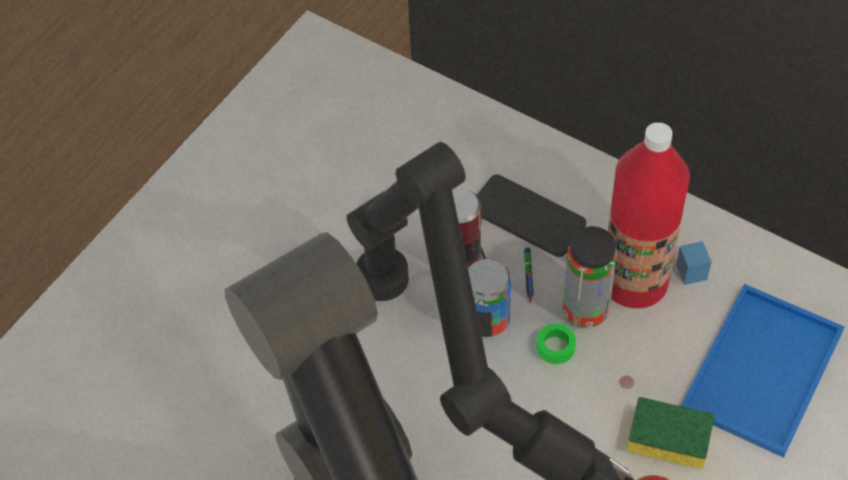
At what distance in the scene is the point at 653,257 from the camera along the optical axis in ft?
6.00

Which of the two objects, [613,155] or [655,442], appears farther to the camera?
[613,155]

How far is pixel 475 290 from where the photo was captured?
1.83 metres

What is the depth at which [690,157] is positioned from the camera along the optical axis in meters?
2.43

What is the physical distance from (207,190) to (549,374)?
548 mm

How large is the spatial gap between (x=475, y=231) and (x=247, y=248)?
1.067 ft

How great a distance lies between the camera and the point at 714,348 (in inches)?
73.85

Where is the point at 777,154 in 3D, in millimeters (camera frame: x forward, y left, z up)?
(2303, -549, 133)

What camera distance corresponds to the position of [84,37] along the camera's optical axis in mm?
3455

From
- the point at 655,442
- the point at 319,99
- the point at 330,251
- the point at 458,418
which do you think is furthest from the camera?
the point at 319,99

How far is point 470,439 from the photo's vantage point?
182.8cm

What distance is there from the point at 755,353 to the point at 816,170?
504 millimetres

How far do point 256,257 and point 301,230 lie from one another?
0.07 meters

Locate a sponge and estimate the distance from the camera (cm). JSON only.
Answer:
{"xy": [670, 432], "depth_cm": 178.9}

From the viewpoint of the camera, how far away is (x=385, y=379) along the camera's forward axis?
1.88 m

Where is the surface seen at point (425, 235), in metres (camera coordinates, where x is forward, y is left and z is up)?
(1.601, -0.002, 0.005)

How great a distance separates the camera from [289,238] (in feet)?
6.58

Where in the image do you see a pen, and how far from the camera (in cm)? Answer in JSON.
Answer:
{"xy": [528, 273], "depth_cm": 195.2}

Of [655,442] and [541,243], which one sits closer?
[655,442]
